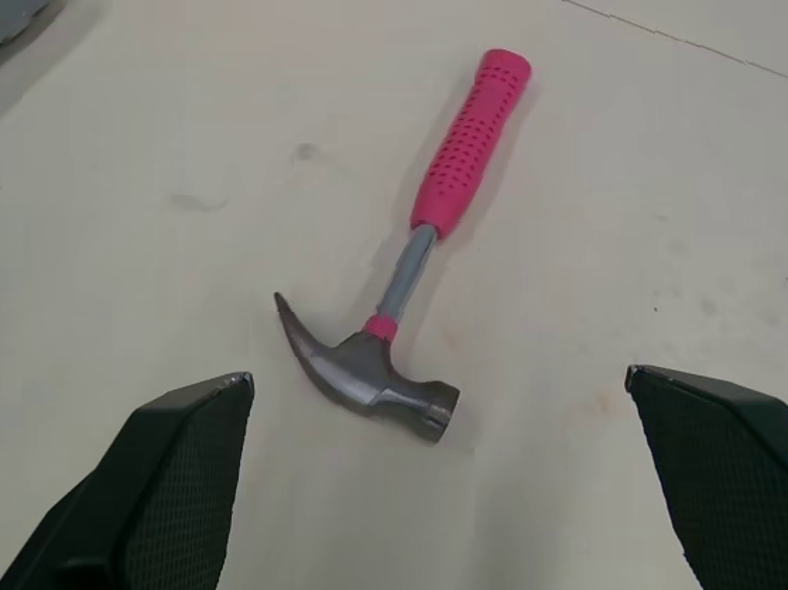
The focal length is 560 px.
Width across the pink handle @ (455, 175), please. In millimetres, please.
20 mm.
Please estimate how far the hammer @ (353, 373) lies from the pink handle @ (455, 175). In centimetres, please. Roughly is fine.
10 cm.
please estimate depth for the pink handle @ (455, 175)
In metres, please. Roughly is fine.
0.23 m.
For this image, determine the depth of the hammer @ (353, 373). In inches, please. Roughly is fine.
8 in.
